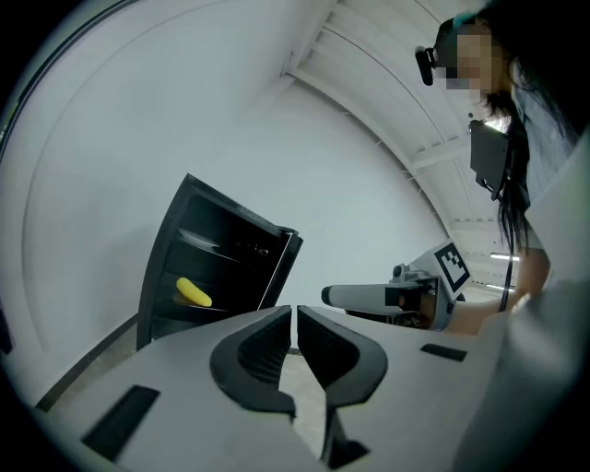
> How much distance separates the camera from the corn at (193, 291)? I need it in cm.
Maybe 42.3 cm.
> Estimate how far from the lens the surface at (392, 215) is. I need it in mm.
About 1581 mm from the camera.
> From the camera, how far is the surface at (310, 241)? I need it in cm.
Roughly 121.4 cm.
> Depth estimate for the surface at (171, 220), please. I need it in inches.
Estimated at 10.5 in.
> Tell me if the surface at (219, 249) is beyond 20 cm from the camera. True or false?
true
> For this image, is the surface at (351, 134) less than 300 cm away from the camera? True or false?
true
